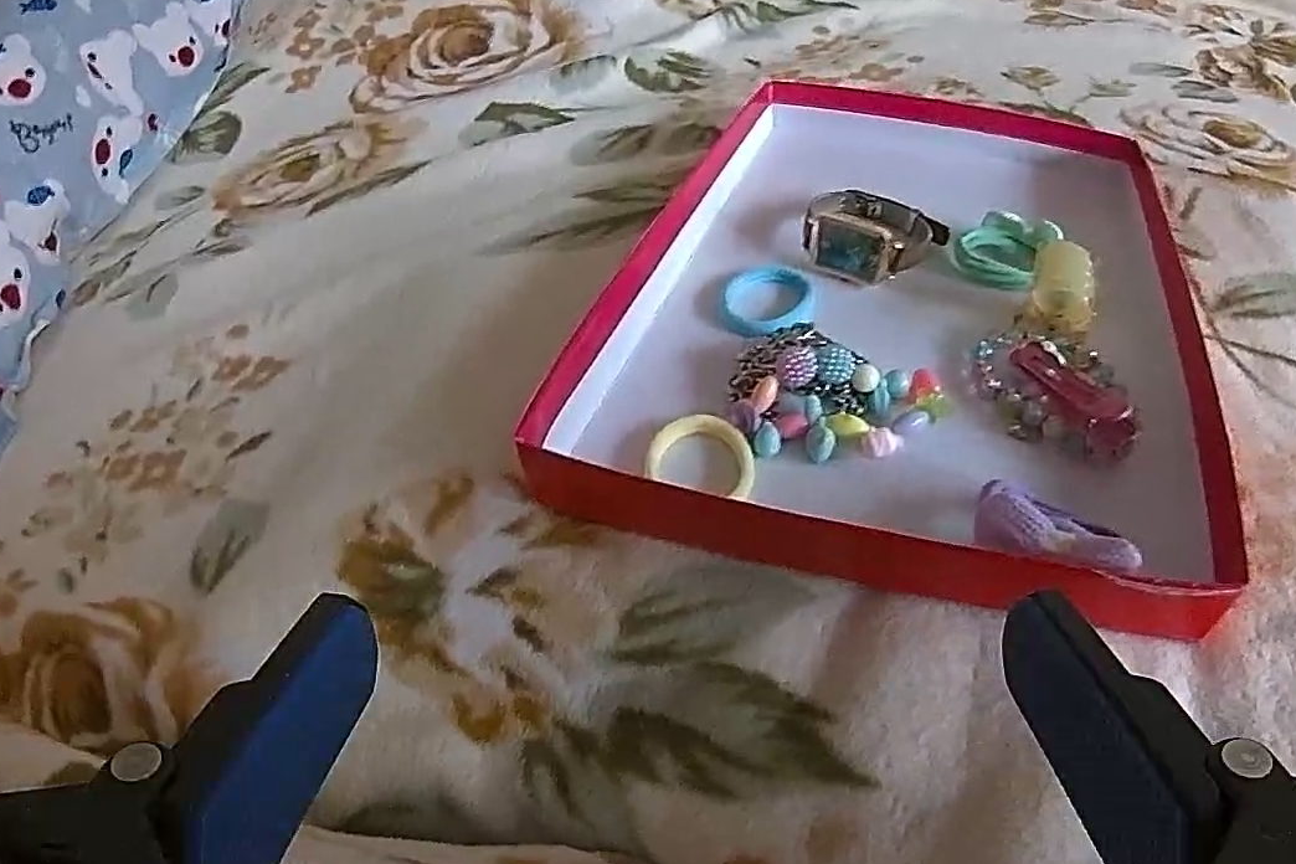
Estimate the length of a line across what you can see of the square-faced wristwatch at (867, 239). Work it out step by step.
True size ≈ 5.4 cm
Edges: (804, 218), (924, 258)
Size in pixels = √((924 − 804)² + (258 − 218)²) = 126 px
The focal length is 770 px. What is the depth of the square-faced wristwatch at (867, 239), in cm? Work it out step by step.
Distance = focal length × true size ÷ size in pixels = 770 × 5.4 ÷ 126 = 33.0 cm
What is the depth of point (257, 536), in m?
0.254
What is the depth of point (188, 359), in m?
0.350
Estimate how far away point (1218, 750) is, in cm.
6.6
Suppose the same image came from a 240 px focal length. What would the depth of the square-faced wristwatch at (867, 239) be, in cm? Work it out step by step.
Distance = focal length × true size ÷ size in pixels = 240 × 5.4 ÷ 126 = 10.3 cm
